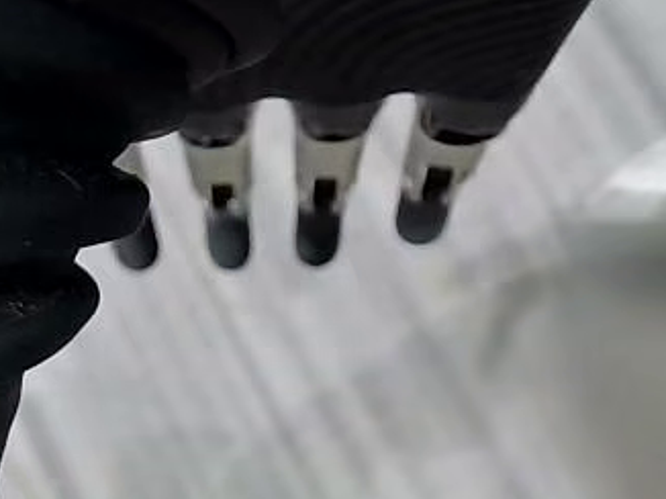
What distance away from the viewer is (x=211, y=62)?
0.076 metres

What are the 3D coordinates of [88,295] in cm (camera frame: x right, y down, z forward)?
(-2.9, 0.5, 7.2)

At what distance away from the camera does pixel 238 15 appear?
0.242ft

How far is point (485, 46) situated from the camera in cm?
10.7

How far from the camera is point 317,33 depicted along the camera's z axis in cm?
9.9

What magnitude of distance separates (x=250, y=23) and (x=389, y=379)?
0.547 metres

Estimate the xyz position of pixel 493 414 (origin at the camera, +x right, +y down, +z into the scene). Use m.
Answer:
(0.147, 0.154, 0.590)

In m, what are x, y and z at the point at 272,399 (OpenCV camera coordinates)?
(-0.059, 0.149, 0.602)

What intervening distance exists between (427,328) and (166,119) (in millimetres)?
547

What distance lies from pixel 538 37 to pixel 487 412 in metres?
0.528

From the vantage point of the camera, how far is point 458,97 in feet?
0.400

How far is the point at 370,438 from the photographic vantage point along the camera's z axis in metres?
0.593

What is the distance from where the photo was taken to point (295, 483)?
1.937 feet

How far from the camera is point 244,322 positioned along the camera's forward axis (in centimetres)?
61.1

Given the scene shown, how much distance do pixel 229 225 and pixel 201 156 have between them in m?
0.036

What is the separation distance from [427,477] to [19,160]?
0.587 meters

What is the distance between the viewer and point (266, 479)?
1.944 feet

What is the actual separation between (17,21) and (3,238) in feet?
0.061
